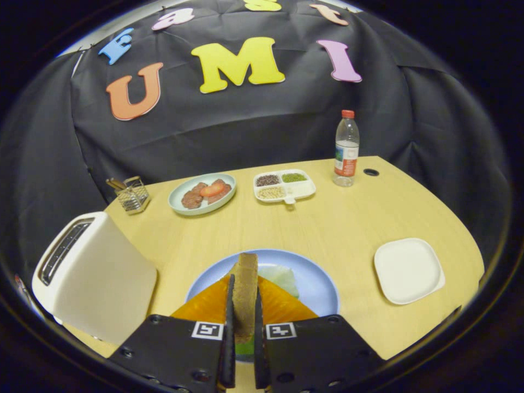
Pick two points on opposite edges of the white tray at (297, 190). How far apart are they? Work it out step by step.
Actual size ≈ 16.7 cm
Opposite edges: (253, 186), (315, 186)
Size in the image = 315 − 253 = 62 px
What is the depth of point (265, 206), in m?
0.423
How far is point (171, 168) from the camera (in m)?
0.724
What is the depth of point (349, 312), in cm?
15.4
